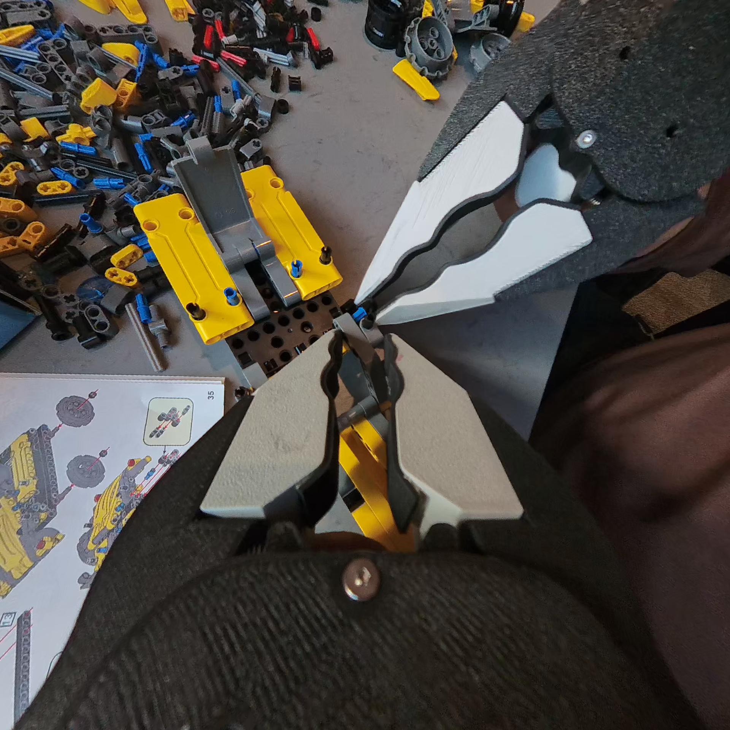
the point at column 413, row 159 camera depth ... 21.7 centimeters
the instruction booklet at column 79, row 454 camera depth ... 14.3 centimeters
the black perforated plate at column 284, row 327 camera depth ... 14.9 centimeters
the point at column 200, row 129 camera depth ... 18.0 centimeters
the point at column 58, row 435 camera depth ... 14.3 centimeters
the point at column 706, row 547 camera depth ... 15.5 centimeters
